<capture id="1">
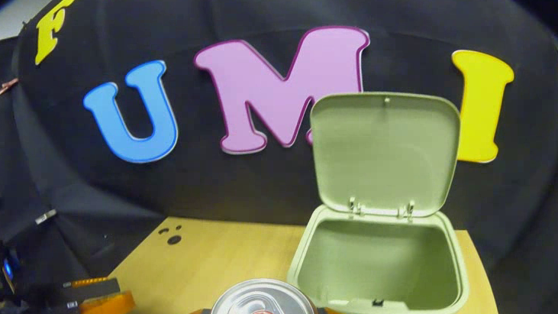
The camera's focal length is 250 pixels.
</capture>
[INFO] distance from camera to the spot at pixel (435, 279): 9.6 inches
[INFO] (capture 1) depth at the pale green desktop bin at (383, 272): 15.0 inches
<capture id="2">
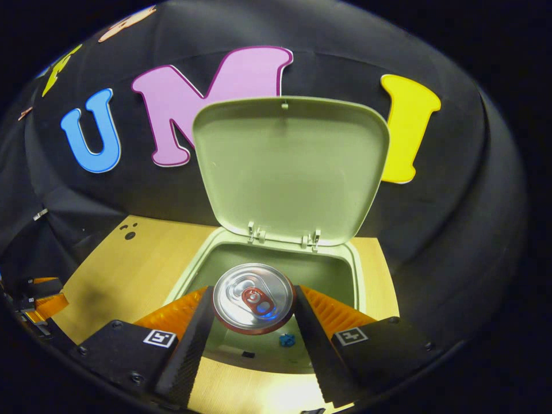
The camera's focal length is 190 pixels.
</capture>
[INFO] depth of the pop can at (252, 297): 4.7 inches
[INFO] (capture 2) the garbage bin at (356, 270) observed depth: 7.6 inches
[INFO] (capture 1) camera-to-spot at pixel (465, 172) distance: 18.5 inches
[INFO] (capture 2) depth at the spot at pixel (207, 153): 7.1 inches
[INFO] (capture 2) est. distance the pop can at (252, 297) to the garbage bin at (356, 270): 5.3 inches
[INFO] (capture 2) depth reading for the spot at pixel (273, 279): 5.2 inches
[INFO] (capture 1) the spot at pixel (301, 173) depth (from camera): 23.2 inches
